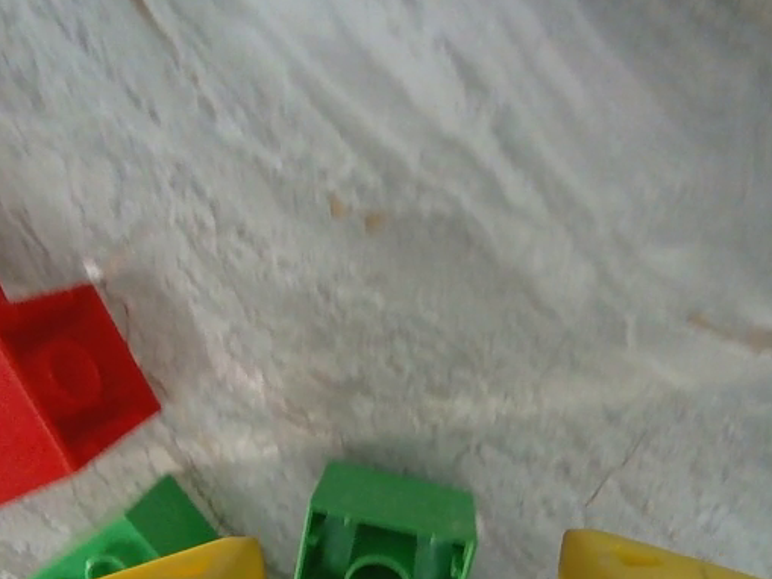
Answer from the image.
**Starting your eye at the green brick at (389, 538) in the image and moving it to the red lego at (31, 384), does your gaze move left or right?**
Left

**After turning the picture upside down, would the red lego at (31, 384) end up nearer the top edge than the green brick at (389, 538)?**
No

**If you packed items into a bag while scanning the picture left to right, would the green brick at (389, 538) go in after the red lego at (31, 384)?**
Yes

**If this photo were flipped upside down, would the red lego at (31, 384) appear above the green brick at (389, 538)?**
No

